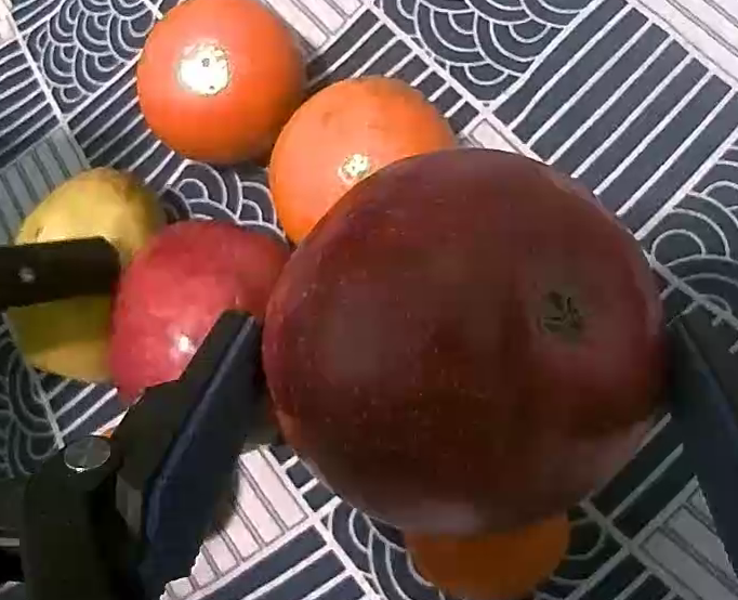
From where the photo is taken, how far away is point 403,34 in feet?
0.844

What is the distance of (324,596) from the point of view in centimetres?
20.7

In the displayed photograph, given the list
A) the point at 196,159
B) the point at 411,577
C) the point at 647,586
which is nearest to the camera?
the point at 647,586

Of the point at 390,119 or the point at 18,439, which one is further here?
the point at 18,439

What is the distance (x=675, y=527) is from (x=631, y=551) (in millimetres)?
15

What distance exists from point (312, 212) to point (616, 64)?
0.126 meters

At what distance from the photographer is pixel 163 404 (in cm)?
9.3

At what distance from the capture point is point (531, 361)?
92 mm

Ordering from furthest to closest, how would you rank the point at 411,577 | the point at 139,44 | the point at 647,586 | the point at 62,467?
the point at 139,44 > the point at 411,577 > the point at 647,586 > the point at 62,467

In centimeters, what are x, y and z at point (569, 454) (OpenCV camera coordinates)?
(2.9, 2.4, 9.6)

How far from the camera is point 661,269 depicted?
8.13 inches

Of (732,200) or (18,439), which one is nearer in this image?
(732,200)

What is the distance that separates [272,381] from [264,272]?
0.088 metres

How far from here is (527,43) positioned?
23.7 centimetres

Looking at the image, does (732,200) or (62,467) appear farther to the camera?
(732,200)

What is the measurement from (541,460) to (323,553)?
0.139 metres

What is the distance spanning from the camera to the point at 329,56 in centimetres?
26.9

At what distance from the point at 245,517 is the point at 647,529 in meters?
0.132

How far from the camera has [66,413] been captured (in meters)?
0.257

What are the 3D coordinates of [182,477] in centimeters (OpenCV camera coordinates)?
(-2.5, 2.4, 8.4)

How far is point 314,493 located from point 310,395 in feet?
0.428

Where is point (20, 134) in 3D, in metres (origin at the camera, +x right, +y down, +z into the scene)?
(-0.183, -0.074, 0.305)

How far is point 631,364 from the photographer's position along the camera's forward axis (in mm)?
97
